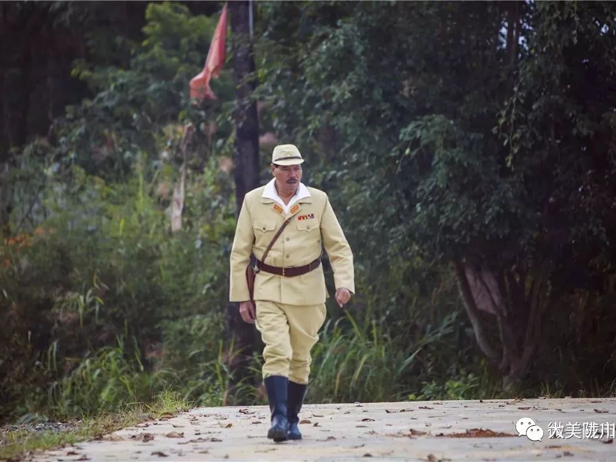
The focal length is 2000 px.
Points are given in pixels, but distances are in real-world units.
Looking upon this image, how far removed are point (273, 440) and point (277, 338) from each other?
0.71 m

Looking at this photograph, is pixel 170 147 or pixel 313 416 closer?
pixel 313 416

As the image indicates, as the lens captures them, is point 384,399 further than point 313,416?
Yes

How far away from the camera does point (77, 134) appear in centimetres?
3902

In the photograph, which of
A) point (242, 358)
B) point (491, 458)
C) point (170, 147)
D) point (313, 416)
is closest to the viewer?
point (491, 458)

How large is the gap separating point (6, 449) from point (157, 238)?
20.4 metres

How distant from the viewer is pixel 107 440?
46.4 ft

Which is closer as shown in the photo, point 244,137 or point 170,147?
point 244,137

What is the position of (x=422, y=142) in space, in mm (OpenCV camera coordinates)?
(1404, -1082, 24589)

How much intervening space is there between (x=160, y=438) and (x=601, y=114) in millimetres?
11215

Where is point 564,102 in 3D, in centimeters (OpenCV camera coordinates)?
(303, -152, 2368)

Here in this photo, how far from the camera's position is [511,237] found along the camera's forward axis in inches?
1001

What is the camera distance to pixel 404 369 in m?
27.3

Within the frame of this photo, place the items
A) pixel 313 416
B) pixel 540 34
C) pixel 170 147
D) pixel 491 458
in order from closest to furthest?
pixel 491 458, pixel 313 416, pixel 540 34, pixel 170 147

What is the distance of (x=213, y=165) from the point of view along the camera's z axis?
35.1 metres

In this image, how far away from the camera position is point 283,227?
14.2 meters

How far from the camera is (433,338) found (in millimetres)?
28178

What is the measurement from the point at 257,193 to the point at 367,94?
38.9ft

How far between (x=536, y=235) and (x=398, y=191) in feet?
6.41

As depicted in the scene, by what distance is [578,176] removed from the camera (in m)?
24.3

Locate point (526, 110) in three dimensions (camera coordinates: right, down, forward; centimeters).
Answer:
(265, -147, 2426)

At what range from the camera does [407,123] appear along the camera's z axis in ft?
87.0

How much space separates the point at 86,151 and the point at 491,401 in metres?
21.2
